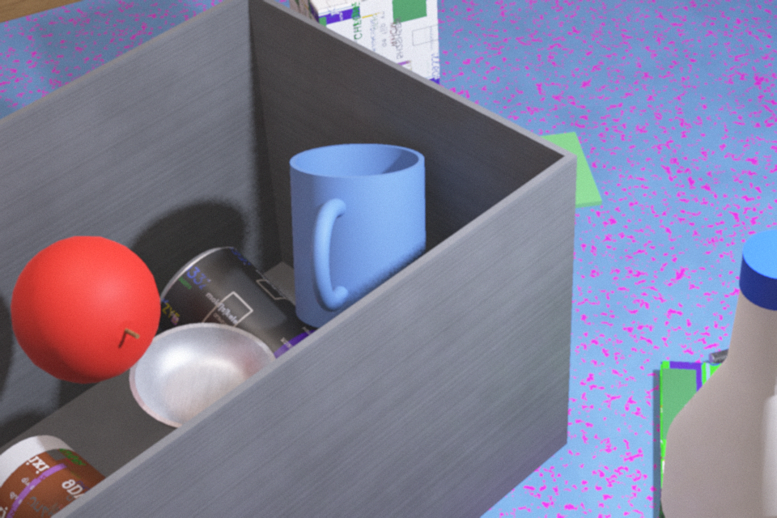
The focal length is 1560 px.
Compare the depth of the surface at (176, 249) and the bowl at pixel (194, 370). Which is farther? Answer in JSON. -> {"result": "surface at (176, 249)"}
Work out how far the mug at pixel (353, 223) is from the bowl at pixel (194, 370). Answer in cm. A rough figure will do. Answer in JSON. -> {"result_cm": 12}
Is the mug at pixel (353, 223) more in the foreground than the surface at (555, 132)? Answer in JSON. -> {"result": true}
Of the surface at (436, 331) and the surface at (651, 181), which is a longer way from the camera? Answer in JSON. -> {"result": "surface at (651, 181)"}
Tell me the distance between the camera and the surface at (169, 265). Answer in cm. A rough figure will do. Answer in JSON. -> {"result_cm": 101}
